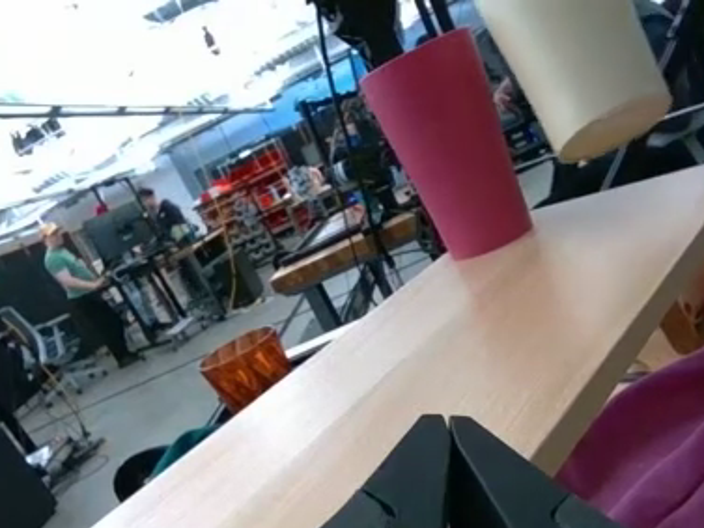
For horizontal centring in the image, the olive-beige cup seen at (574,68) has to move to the left.
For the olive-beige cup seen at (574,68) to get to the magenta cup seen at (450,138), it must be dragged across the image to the left.
